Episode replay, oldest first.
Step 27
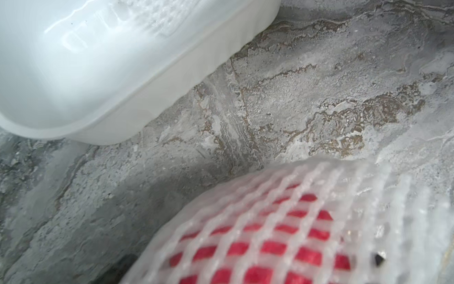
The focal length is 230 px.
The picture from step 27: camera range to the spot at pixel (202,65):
18.6 centimeters
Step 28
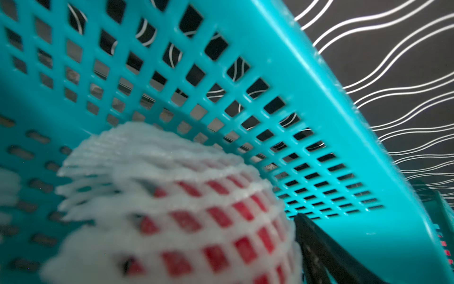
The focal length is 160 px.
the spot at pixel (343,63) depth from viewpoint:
12.6 centimeters
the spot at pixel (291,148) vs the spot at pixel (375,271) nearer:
the spot at pixel (291,148)
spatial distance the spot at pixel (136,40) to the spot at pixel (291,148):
9.9 centimeters
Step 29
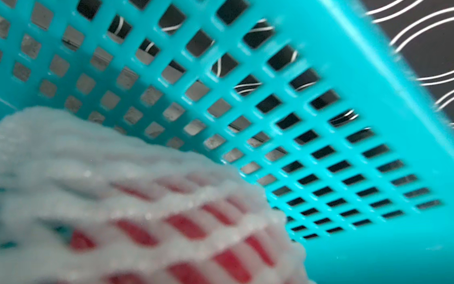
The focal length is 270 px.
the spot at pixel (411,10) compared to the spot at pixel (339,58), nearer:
the spot at pixel (339,58)
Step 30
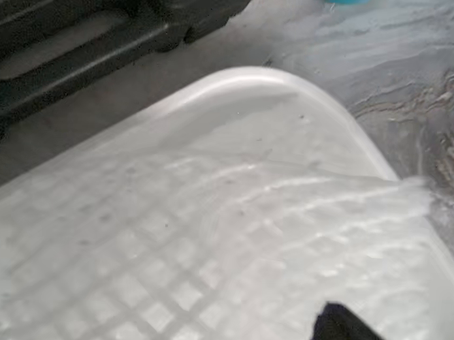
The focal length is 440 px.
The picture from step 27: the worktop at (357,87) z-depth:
19.8 centimeters
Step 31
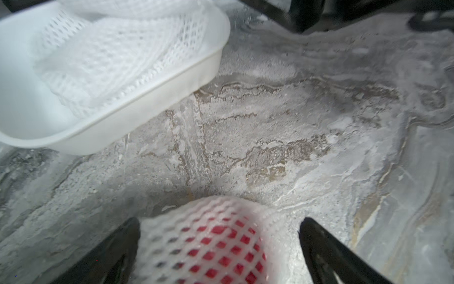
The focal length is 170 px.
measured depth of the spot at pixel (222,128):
21.1 centimeters
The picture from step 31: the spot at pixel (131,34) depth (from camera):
15.7 centimeters
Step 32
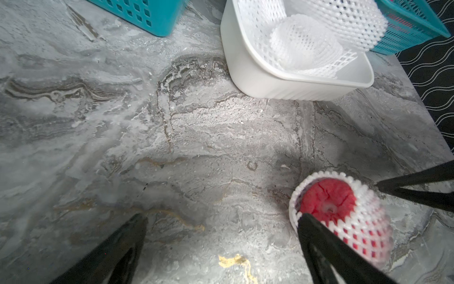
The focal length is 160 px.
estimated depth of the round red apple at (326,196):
14.9 centimeters
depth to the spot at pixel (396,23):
34.7 centimeters
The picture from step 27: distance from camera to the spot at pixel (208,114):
20.7 centimeters
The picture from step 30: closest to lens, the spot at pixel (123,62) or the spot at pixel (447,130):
the spot at pixel (123,62)
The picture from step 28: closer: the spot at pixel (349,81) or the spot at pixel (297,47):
the spot at pixel (297,47)
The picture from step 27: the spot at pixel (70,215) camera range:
19.7 centimeters
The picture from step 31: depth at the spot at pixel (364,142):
22.3 centimeters
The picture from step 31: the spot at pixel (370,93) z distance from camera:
25.4 centimeters
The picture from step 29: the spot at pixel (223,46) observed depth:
9.1 centimeters
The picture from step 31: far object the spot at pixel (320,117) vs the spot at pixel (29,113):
the spot at pixel (320,117)
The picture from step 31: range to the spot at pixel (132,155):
18.8 centimeters
